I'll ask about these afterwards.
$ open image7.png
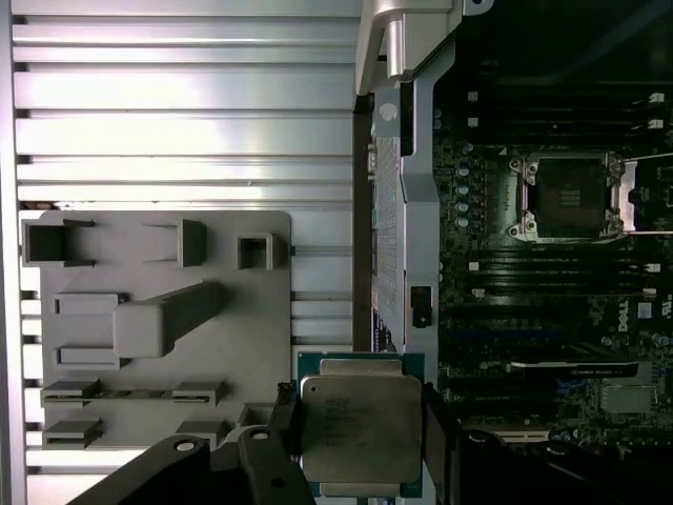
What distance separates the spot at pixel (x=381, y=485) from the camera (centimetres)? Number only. 14.3
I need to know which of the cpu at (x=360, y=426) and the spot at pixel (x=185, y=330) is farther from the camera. spot at pixel (x=185, y=330)
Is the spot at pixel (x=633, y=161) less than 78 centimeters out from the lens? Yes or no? Yes.
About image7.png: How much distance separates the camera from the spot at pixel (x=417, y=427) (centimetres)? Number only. 14.3
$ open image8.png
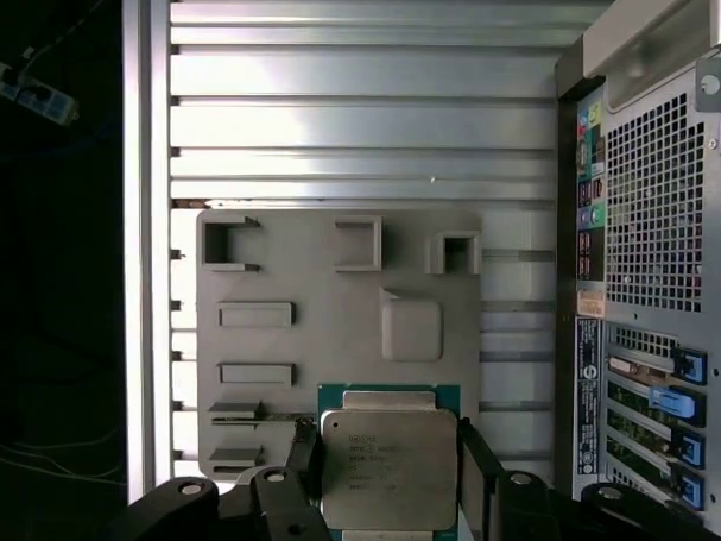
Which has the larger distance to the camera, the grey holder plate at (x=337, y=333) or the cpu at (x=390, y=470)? grey holder plate
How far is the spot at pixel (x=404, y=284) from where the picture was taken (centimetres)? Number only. 36.2
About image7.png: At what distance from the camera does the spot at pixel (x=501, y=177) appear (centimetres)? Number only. 34.3
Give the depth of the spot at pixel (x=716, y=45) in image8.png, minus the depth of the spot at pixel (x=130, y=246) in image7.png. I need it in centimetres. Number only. -14.7
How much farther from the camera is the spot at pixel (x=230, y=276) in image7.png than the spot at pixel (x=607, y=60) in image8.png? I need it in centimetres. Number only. 7.4
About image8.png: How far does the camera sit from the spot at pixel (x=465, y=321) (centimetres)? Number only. 36.3
